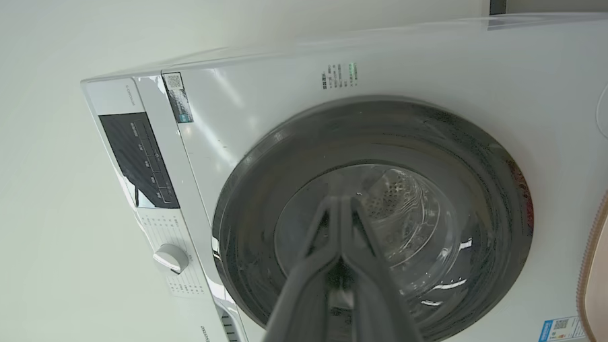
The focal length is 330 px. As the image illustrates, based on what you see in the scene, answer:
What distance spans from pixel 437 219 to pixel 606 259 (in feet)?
0.842

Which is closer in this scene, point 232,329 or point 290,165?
point 290,165

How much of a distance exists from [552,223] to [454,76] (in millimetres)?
305

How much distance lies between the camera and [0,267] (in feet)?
4.435

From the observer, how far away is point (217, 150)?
0.484m

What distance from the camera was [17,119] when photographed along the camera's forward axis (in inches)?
43.45

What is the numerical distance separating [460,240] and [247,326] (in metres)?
0.413

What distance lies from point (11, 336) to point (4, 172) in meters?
0.872

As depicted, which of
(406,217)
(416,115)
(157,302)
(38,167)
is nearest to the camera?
(416,115)

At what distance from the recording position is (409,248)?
0.593 m

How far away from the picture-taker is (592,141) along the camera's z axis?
0.441 meters

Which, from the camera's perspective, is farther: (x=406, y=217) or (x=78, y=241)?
(x=78, y=241)

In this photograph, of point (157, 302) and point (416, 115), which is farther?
point (157, 302)

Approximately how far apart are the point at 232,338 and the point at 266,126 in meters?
0.426

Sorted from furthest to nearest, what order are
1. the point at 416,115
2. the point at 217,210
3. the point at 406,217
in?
1. the point at 406,217
2. the point at 217,210
3. the point at 416,115

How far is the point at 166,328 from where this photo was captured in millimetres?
1460

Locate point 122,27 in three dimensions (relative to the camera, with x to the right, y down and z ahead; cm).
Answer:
(-50.4, -39.9, 98.7)

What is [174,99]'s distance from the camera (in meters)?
0.460

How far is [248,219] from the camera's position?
0.489m

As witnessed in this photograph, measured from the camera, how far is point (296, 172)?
45.7cm

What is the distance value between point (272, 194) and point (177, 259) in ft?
0.727

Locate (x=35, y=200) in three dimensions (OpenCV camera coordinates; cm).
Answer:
(-93.5, 10.6, 122.0)

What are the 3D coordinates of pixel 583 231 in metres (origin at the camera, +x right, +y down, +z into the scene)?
(0.465, 0.101, 0.501)
